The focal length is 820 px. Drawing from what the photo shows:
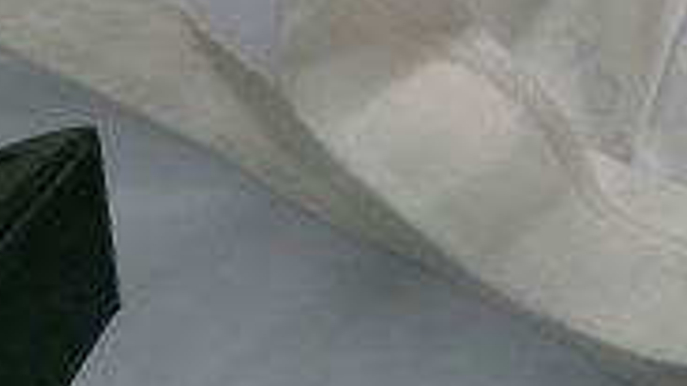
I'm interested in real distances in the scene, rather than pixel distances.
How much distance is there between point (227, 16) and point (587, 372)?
11.3 cm

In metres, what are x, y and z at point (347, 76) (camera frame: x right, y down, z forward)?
(0.001, -0.019, 0.130)

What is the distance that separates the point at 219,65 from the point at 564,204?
80 mm

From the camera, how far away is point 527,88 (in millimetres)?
135

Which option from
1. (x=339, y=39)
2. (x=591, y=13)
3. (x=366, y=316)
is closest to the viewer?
(x=339, y=39)

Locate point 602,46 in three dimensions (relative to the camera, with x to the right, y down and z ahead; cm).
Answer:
(5.0, -2.8, 15.1)

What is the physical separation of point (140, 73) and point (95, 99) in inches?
0.62

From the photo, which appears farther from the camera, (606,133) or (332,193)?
(332,193)

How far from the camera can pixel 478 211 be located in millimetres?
130

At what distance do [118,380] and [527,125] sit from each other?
0.09 m

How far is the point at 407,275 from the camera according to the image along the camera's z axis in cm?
17.5

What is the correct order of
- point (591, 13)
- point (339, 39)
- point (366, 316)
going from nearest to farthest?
point (339, 39) → point (591, 13) → point (366, 316)

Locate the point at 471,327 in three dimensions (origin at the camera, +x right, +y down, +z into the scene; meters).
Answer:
(0.027, 0.028, 0.172)

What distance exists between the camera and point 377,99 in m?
0.13

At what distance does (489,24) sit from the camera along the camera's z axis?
0.522 feet

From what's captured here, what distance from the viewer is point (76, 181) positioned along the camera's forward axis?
8.7 cm

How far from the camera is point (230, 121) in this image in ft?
0.58

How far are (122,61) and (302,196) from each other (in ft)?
0.15

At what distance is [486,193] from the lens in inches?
5.15

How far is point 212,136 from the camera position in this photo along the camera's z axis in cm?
17.5

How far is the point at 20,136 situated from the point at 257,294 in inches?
2.41

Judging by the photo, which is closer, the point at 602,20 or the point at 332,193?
the point at 602,20

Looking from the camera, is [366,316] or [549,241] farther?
[366,316]
